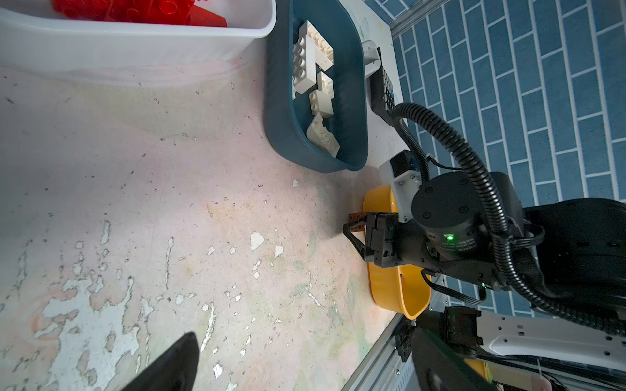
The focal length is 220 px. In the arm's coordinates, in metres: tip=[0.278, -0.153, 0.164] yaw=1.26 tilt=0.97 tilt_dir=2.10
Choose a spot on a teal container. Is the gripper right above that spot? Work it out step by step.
Teal container: at (288, 114)
Where the gripper would land: (183, 298)
Error right in the image: about 0.072 m
Error up in the image: about 0.179 m
Image right, in the arm's axes = (cos(yaw), sin(yaw)) = (cos(1.26), sin(1.26)) = (0.306, 0.952)
Image up, in the arm's axes = (-sin(yaw), cos(yaw)) = (-0.952, 0.306)
Move = error right * image right + error up * image up = 0.072 * (0.306, 0.952) + 0.179 * (-0.952, 0.306) = (-0.148, 0.123) m
Target = tip + move = (0.278, -0.153) + (-0.148, 0.123) = (0.130, -0.030) m
Distance to move = sqrt((-0.148)^2 + 0.123^2) = 0.192 m
Lined up (within 0.02 m)? 0.192 >= 0.02, so no
